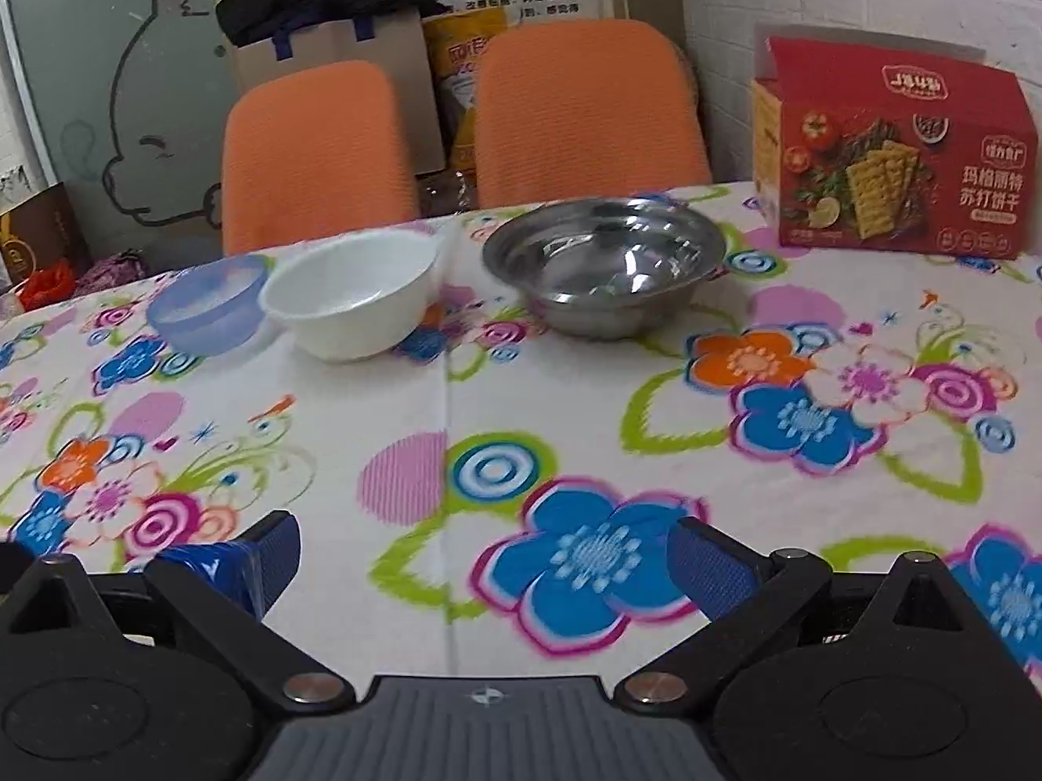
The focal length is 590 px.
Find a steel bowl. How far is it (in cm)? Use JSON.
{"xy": [603, 260], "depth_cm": 36.5}
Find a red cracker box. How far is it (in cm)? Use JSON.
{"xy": [897, 154], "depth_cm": 31.7}
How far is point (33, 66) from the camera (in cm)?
117.0
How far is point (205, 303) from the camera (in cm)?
43.3
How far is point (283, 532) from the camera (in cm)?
12.3
